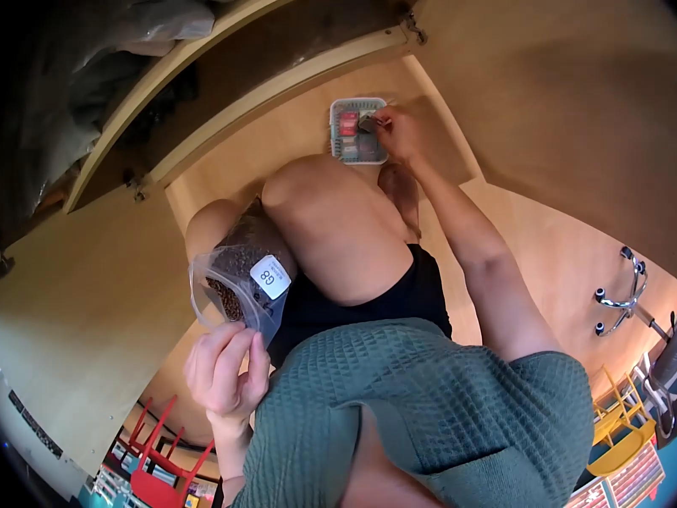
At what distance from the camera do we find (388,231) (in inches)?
13.91

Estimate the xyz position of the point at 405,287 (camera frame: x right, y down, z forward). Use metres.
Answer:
(0.098, 0.050, 0.371)

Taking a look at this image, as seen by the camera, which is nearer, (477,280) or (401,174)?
(477,280)

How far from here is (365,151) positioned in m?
0.590

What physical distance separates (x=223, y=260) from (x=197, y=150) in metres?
0.487

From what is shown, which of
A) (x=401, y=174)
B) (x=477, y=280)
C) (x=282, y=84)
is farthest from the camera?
(x=401, y=174)

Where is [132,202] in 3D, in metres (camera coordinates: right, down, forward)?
(-0.519, -0.125, 0.488)

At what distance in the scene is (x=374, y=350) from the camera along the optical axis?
0.824ft

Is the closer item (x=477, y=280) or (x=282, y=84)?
(x=477, y=280)

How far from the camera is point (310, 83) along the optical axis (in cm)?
55.9

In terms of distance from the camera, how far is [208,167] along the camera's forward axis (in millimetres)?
669

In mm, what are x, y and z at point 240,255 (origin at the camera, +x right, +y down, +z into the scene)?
(-95, 2, 241)

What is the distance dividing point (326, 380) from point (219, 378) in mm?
108

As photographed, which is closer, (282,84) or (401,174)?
(282,84)

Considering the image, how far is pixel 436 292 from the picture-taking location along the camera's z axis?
0.443 meters

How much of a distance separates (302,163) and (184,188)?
617 mm

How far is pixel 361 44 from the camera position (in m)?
0.440

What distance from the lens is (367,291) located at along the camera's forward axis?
34.8 cm

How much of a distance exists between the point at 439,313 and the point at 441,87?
1.560 feet

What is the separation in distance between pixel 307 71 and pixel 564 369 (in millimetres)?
660

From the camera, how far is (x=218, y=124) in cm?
53.2

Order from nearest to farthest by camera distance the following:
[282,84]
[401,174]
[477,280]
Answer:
[477,280]
[282,84]
[401,174]

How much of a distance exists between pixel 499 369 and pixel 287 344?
1.075 ft
